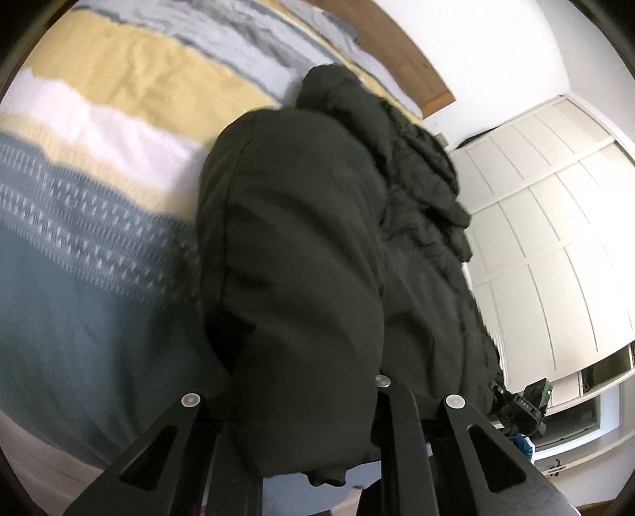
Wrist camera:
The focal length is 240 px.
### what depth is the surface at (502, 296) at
1224 mm.

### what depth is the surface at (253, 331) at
78 mm.

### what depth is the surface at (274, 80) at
308 mm.

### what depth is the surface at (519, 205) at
1287 mm.

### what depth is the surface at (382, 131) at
295 mm.

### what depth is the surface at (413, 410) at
64 mm.

